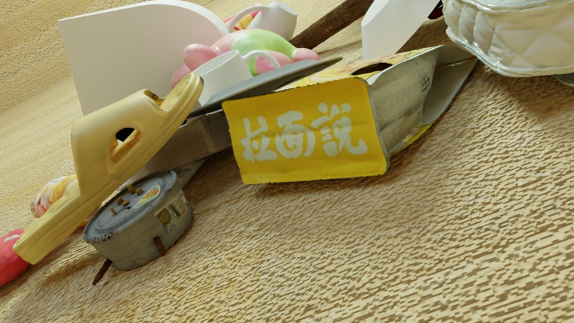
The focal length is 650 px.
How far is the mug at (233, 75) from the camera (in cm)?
81.3
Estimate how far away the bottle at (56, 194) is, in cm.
80.5
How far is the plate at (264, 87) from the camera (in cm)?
69.2
